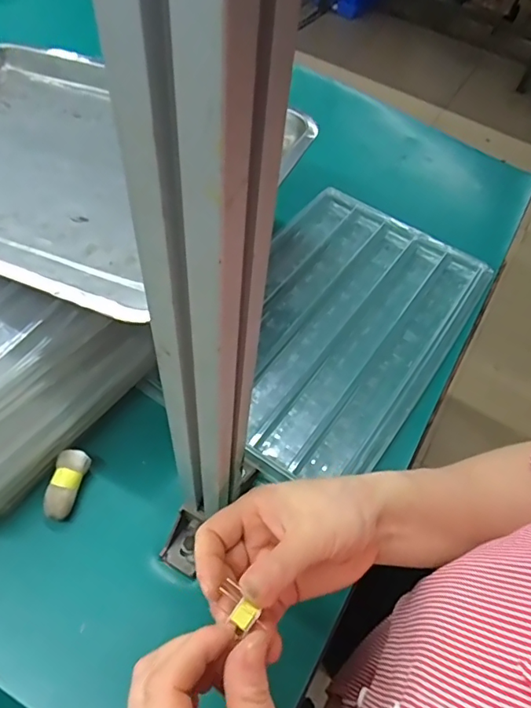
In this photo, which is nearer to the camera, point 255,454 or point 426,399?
point 255,454

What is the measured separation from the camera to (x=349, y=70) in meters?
2.21

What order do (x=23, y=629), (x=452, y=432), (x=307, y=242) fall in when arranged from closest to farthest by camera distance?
1. (x=23, y=629)
2. (x=307, y=242)
3. (x=452, y=432)

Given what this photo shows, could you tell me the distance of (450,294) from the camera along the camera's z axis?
1.718ft

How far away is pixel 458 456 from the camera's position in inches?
53.00

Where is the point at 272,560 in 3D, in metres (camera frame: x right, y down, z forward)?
(0.003, 0.103, 0.252)

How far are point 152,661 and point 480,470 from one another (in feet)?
0.78

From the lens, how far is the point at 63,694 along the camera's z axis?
0.32 metres

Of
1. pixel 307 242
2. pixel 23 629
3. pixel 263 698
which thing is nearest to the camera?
pixel 263 698

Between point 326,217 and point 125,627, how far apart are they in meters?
0.45

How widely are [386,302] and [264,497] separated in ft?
0.93

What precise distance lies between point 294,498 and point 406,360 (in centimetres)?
22.9

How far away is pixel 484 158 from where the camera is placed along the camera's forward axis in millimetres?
685

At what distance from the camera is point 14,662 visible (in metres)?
0.33

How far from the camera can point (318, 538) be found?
261 millimetres

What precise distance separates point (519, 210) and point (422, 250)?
183 mm

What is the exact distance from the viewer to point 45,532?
37.7cm

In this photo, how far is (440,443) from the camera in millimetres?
1351

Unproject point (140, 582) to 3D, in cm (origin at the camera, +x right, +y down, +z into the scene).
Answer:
(-9.1, 16.7, 36.7)

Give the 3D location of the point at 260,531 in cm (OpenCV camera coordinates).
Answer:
(-0.3, 10.1, 28.5)

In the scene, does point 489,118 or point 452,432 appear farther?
point 489,118

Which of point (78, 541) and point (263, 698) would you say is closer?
point (263, 698)

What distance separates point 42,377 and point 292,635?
247 mm
